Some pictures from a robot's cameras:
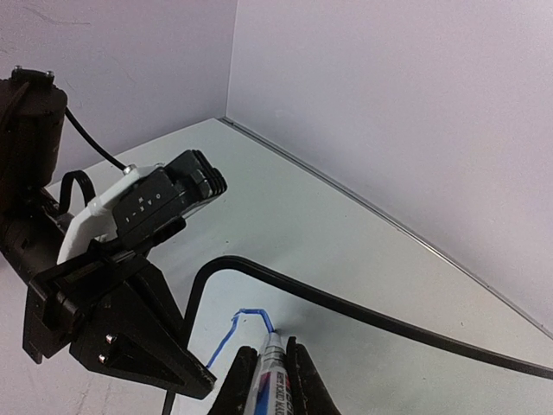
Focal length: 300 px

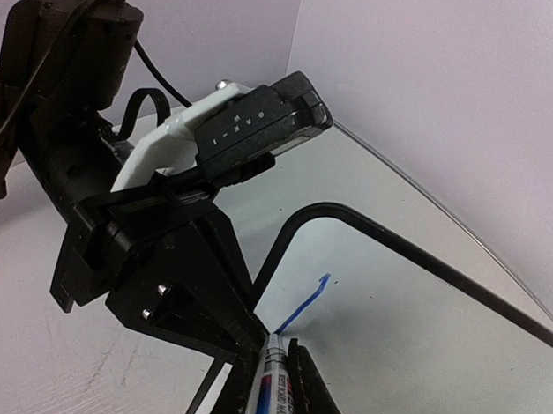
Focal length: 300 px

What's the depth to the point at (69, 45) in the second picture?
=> ~0.101 metres
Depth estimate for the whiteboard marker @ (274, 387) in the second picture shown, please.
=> ~0.070 metres
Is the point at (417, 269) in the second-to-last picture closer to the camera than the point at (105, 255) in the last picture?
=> no
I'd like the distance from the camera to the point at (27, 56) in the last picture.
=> ~0.100 metres
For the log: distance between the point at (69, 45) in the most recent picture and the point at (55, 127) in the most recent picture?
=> ~0.045 metres
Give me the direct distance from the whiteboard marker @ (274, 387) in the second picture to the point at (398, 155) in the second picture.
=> ~0.533 metres
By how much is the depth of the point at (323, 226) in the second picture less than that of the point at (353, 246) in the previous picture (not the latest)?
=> 0.314 metres
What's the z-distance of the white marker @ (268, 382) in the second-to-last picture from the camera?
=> ~0.071 metres
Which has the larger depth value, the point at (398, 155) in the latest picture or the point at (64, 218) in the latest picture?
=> the point at (398, 155) in the latest picture
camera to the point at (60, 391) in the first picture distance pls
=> ~0.214 metres
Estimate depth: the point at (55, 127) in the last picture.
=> ~0.125 metres
